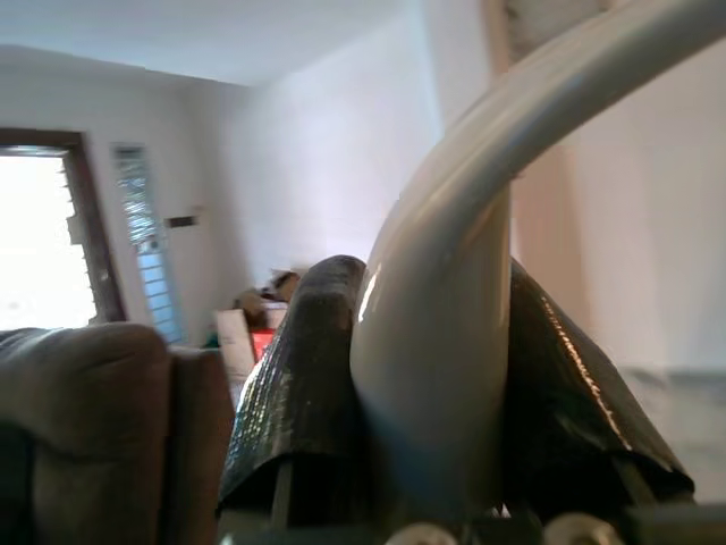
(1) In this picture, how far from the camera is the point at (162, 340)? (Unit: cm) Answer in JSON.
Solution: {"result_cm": 86.9}
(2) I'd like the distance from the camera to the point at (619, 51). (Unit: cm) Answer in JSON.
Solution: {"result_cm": 5.8}
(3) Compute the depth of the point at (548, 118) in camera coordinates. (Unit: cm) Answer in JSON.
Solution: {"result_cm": 6.4}
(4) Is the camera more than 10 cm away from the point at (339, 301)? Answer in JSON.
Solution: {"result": false}
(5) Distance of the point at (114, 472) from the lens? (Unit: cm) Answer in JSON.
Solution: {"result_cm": 77.9}
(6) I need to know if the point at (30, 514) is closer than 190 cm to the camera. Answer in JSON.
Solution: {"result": true}
